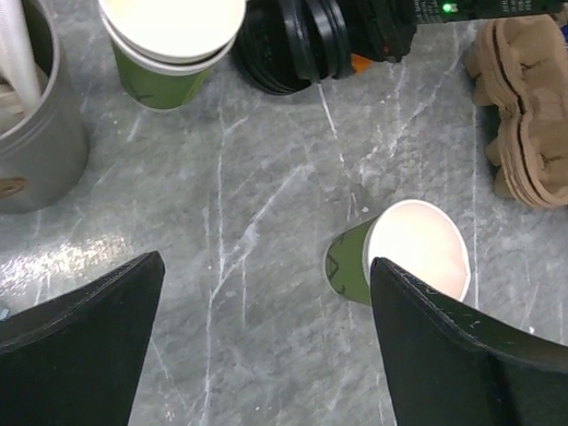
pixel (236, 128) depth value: 39.5 centimeters
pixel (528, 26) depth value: 46.6 centimeters
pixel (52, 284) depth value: 32.3 centimeters
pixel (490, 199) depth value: 48.9 centimeters
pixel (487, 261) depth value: 47.3 centimeters
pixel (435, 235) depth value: 32.4 centimeters
